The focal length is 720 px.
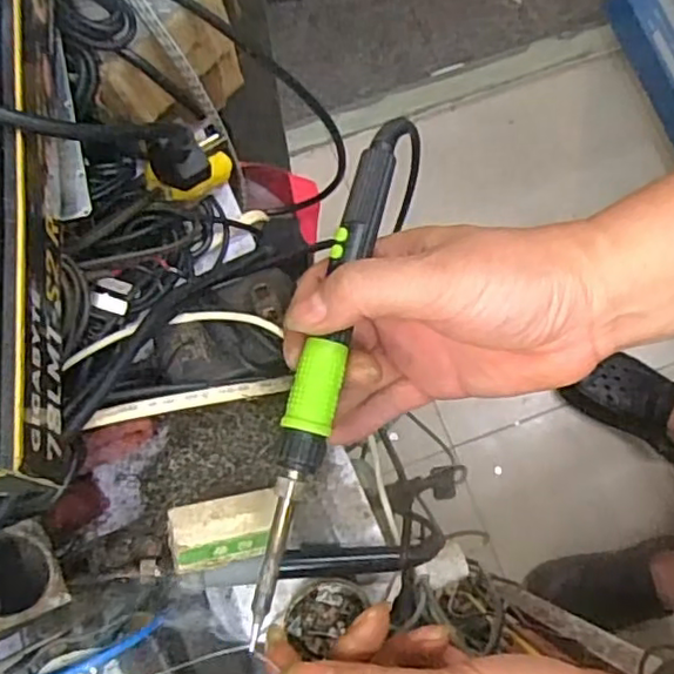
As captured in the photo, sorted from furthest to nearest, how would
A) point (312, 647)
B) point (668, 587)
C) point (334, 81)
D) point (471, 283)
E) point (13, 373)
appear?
point (334, 81)
point (668, 587)
point (312, 647)
point (471, 283)
point (13, 373)

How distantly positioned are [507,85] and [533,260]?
3.874ft

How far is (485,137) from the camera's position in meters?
1.343

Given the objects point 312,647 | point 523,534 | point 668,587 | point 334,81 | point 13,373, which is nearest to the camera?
point 13,373

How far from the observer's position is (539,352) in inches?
12.10

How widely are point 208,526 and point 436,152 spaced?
3.642 ft

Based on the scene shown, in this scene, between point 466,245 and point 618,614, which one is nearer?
point 466,245

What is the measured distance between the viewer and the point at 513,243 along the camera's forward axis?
0.973ft

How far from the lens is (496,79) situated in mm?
1354

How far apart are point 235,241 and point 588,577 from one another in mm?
854

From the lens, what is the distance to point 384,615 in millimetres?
302

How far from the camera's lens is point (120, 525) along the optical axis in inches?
15.22

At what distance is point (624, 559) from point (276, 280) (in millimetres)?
882

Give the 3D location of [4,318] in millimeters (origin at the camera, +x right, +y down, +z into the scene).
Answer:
(-106, -6, 230)

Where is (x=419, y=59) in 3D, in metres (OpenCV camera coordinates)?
(0.177, -0.593, 1.541)

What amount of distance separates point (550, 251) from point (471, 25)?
1429 millimetres

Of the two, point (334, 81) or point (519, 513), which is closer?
point (519, 513)

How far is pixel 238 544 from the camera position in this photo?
339 mm

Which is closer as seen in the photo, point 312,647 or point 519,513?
point 312,647

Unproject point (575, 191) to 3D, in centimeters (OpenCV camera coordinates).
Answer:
(43.2, -26.2, 130.3)

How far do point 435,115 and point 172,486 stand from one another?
44.47 inches

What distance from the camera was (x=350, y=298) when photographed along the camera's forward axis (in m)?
0.289

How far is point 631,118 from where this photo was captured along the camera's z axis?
1.352 m
